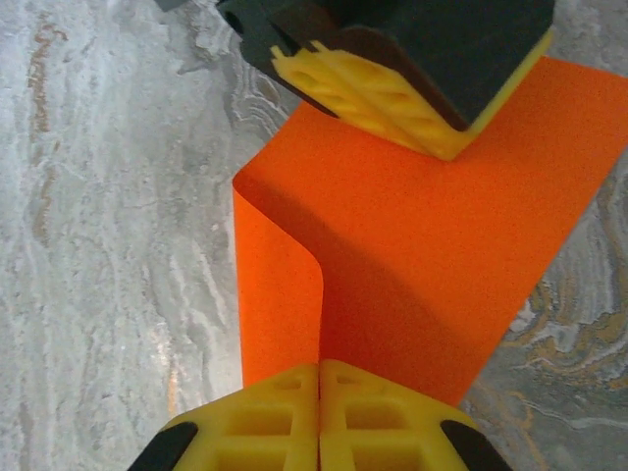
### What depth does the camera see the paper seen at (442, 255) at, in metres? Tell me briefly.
The paper seen at (442, 255) has a depth from the camera of 0.11 metres.

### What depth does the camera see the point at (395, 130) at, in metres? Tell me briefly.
The point at (395, 130) has a depth from the camera of 0.11 metres.

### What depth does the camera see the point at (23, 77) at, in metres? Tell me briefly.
The point at (23, 77) has a depth from the camera of 0.18 metres.

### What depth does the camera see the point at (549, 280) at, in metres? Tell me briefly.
The point at (549, 280) has a depth from the camera of 0.11 metres.

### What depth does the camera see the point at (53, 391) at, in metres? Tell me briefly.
The point at (53, 391) has a depth from the camera of 0.13 metres.

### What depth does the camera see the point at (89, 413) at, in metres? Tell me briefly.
The point at (89, 413) has a depth from the camera of 0.13 metres.

